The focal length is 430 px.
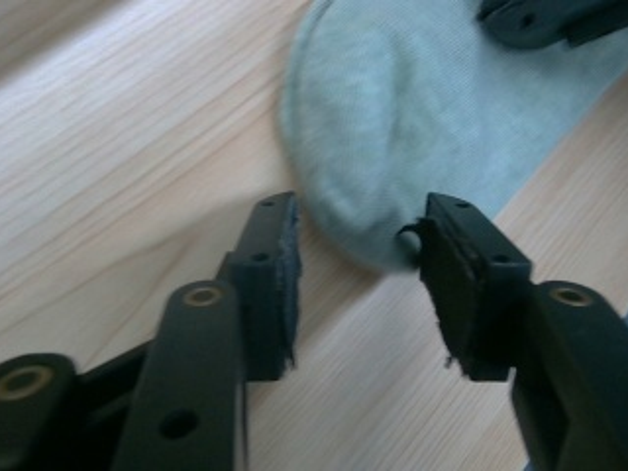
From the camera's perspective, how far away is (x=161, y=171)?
0.329 ft

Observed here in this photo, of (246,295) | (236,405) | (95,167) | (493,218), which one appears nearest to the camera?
(236,405)

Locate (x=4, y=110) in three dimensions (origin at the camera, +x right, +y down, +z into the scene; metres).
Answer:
(-0.064, -0.026, 0.090)

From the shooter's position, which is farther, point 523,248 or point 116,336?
point 523,248

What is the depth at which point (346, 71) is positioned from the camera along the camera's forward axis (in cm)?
11.1

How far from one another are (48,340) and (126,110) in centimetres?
5.3

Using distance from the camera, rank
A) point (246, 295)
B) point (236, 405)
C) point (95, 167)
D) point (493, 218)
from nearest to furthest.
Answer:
1. point (236, 405)
2. point (246, 295)
3. point (95, 167)
4. point (493, 218)

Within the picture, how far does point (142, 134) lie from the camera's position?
3.89 inches

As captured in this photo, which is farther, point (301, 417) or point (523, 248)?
point (523, 248)

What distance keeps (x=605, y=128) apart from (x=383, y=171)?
0.342 ft

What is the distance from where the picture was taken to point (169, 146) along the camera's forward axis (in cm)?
10.1

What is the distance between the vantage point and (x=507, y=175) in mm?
135

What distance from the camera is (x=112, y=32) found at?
0.097 meters

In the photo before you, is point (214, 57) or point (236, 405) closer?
point (236, 405)

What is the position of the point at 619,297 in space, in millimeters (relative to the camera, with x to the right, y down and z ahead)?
(113, 23, 153)

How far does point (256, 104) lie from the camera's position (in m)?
0.108

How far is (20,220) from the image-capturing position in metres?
0.091

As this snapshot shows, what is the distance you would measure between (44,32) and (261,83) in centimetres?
4.8

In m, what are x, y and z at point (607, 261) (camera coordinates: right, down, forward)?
(0.108, 0.010, 0.151)

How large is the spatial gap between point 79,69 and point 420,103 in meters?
0.085

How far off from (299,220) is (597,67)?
0.126m

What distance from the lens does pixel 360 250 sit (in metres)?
0.113

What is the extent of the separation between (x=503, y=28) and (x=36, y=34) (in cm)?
11.6
